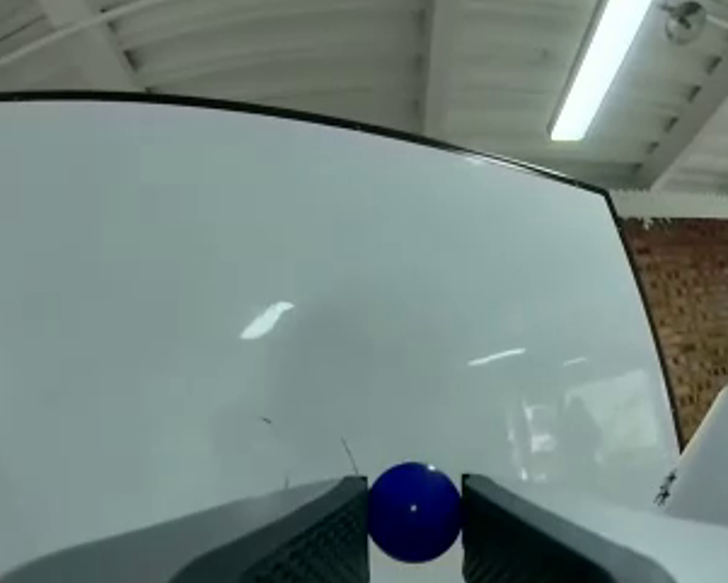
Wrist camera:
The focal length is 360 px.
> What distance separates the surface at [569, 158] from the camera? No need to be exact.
~2.1m
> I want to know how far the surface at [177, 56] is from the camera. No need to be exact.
~1.6m
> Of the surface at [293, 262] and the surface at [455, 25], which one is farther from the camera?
The surface at [455, 25]
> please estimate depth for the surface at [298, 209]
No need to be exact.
~0.4m
